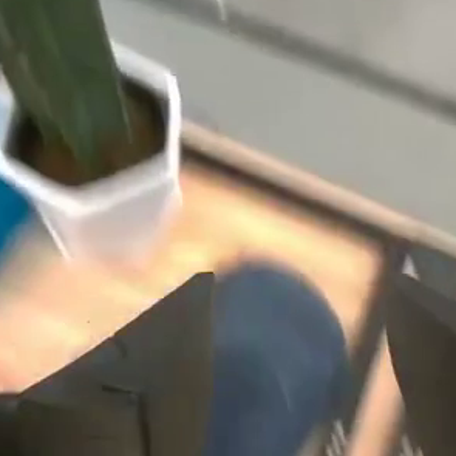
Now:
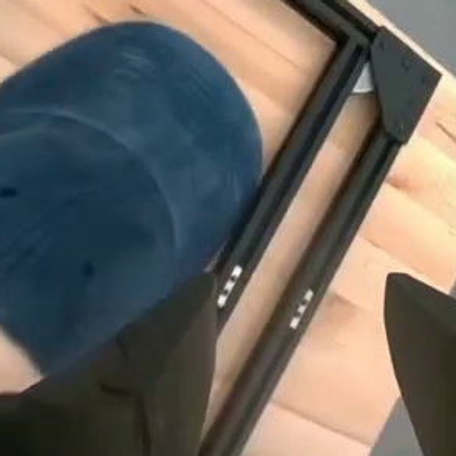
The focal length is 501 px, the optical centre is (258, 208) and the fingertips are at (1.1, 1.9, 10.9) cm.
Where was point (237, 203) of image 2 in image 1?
[329, 374]
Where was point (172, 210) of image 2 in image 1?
[282, 385]
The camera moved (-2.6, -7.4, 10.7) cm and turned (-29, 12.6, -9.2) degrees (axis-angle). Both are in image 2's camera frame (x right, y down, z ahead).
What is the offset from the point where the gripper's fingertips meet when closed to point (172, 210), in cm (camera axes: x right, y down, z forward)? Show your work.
Same point in image 1: (282, 385)
Lens distortion: small
Without the rotation = (282, 385) rotated by (29, -12.6, 9.2) degrees = (163, 117)
Disparity in y = 117 − 210 = -93 px
Pixels from centre = 117 − 208 = -91 px
Depth = (focal length × move down − pixels from centre × move ahead) / disparity = (501 × (-7.4) − (-91) × 10.7) / (-93) = (-3707.4 − (-973.7)) / (-93) = -2733.7 / (-93) = 29.4 cm
Right of the camera = (x − centre x) × depth / focal length = (172 − 258) × 29.4 / 501 = -5.0 cm
Down from the camera = (y − centre y) × depth / focal length = (210 − 208) × 29.4 / 501 = 0.1 cm
From the fingertips = (right, down, depth) − fingertips = (-5.0, 0.1, 29.4) − (1.1, 1.9, 10.9) = (-6.1, -1.8, 18.5) cm
Between the fingers? no
